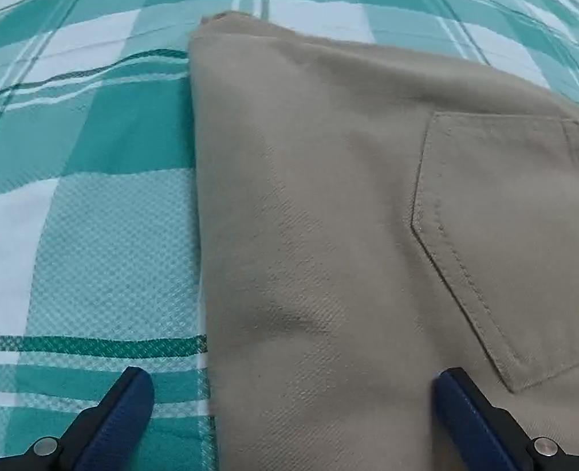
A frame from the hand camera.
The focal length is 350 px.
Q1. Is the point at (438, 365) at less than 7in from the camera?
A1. yes

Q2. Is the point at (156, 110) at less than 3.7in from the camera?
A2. no

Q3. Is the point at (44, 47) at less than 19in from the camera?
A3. yes

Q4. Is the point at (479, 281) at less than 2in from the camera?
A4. no

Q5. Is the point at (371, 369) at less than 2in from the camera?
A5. no

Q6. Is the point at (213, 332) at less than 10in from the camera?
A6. yes

